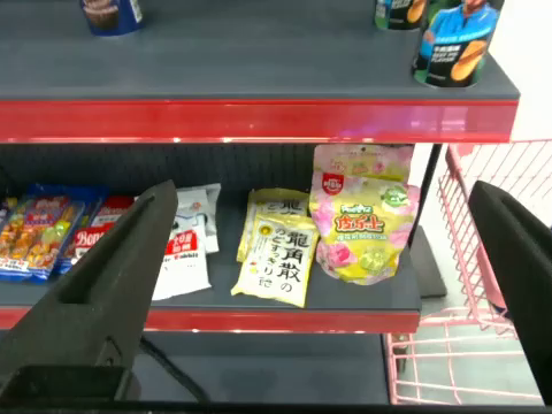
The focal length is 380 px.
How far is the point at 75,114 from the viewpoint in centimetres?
37.5

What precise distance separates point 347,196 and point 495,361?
83.6cm

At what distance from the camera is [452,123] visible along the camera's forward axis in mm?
353

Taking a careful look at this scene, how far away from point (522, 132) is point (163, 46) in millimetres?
2015

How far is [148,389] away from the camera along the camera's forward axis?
97.3 cm

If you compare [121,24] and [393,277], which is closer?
[121,24]

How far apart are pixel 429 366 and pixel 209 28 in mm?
1014

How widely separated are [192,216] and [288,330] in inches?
11.29

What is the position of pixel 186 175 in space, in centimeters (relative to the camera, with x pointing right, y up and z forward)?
(-19.6, 6.9, 83.9)

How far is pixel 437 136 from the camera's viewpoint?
358 mm

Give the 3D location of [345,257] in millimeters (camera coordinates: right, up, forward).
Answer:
(122, -88, 655)

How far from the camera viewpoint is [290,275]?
26.96 inches

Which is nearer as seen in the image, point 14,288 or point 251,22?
point 251,22

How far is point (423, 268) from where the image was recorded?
1.21 meters

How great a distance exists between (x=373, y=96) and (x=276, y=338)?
0.83 metres

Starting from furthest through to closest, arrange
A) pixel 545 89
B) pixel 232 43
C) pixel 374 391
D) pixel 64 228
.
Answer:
pixel 545 89, pixel 374 391, pixel 64 228, pixel 232 43

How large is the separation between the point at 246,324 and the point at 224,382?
1.257ft

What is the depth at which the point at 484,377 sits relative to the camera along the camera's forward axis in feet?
3.37

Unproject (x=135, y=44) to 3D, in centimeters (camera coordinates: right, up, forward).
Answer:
(-17.1, 19.7, 46.3)

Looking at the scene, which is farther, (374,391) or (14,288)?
(374,391)

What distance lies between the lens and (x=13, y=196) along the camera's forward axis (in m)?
0.89

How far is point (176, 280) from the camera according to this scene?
692mm

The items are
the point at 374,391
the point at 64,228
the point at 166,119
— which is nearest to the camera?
the point at 166,119
